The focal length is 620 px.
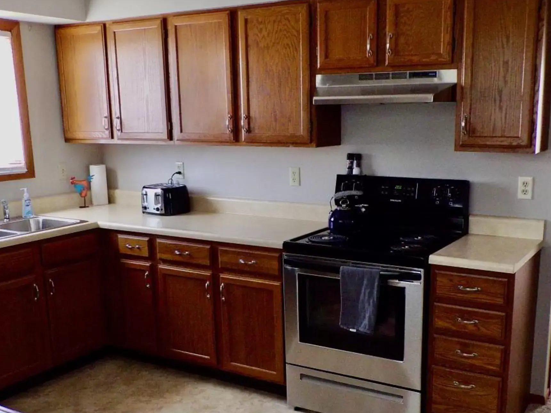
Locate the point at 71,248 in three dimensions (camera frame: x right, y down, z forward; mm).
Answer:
(-1209, 256, 3752)

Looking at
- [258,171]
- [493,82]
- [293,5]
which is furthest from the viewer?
[258,171]

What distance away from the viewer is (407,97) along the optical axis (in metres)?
2.96

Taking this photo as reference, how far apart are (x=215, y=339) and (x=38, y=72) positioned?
7.29 feet

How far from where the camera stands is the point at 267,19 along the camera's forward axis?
348 cm

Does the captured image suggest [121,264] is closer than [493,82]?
No

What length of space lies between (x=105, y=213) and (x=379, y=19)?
7.31ft

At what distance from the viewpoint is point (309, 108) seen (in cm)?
340

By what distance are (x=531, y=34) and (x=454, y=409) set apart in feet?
5.76

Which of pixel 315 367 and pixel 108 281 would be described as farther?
pixel 108 281

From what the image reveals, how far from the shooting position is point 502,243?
9.85ft

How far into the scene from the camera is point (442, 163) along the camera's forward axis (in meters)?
3.33

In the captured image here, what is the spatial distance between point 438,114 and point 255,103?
1.03 m

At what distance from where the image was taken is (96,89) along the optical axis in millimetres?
4279

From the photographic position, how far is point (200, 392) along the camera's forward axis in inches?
138

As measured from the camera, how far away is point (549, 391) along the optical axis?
10.8 feet

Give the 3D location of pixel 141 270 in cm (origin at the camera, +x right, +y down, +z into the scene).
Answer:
(-80, 39, 377)

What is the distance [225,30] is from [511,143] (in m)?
1.75

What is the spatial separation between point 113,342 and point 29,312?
654 mm

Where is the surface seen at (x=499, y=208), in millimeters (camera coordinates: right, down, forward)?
(1184, 9, 3186)

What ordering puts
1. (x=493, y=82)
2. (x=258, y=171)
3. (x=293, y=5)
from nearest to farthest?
1. (x=493, y=82)
2. (x=293, y=5)
3. (x=258, y=171)

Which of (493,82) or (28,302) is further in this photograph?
(28,302)

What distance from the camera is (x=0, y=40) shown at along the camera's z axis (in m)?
4.12
